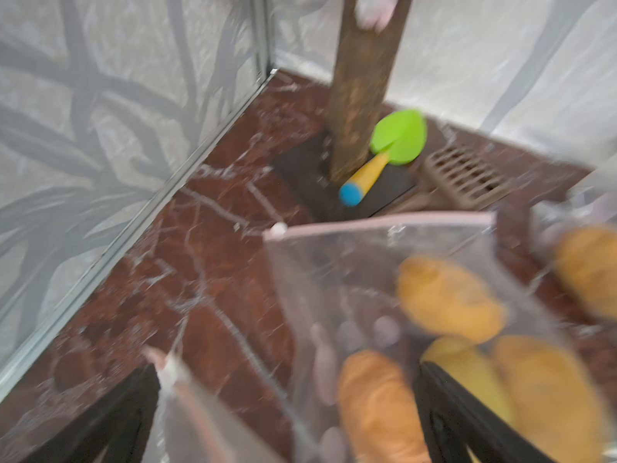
Prompt: I'm trying to tell which is farther from the camera, pixel (113, 121) or pixel (230, 392).
Response: pixel (113, 121)

Prompt: I'd like to know how much farther pixel (147, 98) is than pixel (456, 280) from where the camera is. Round it. Don't use digits.
Response: eight centimetres

Prompt: Compare the depth of pixel (290, 294) and pixel (228, 102); which is closer to the camera?
Response: pixel (290, 294)

Prompt: Pixel (113, 121) and pixel (230, 392): distance? Round it. Don't use digits.
Response: thirty-one centimetres

Prompt: How far does the camera sit from pixel (181, 233)? Round it. Don't use digits.
Response: thirty centimetres

